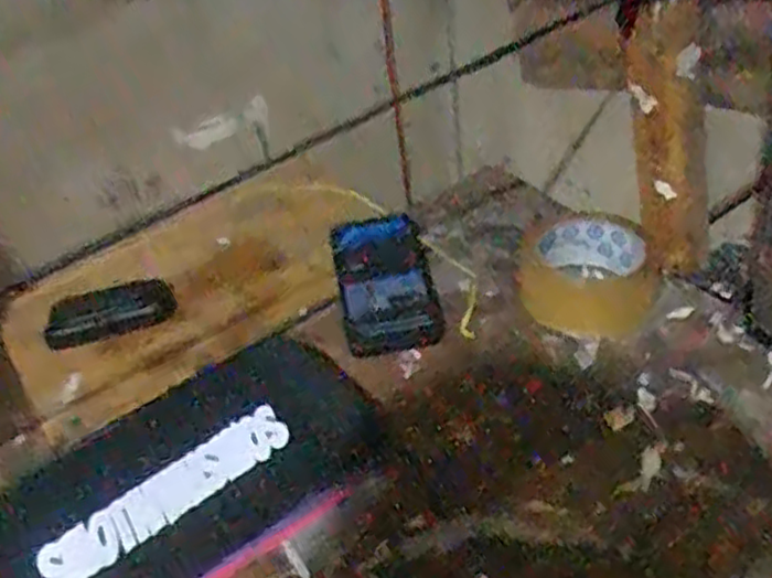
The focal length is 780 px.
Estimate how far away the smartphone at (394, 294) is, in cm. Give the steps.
Edges: (374, 217), (399, 351)
Physical size across the line of sight ~ 11.8 cm
Apparent size = sqrt((399 - 374)**2 + (351 - 217)**2) = 136 px
Distance from the camera = focal length * physical size / apparent size = 780 * 11.8 / 136 = 67.7 cm
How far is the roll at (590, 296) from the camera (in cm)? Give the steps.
Edges: (516, 276), (659, 277)
Physical size across the line of sight ~ 11.7 cm
Apparent size = sqrt((659 - 516)**2 + (277 - 276)**2) = 143 px
Distance from the camera = focal length * physical size / apparent size = 780 * 11.7 / 143 = 63.8 cm
